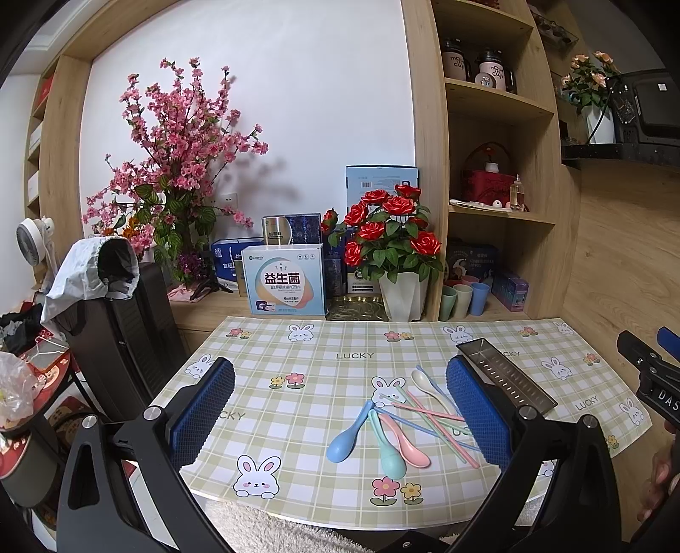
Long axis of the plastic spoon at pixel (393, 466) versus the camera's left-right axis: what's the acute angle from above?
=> 75°
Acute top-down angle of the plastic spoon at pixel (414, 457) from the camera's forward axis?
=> 27°
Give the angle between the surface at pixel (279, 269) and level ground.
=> 90°
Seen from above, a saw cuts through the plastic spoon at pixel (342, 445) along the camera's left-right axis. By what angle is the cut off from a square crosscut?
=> 33°
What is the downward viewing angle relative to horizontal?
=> 19°
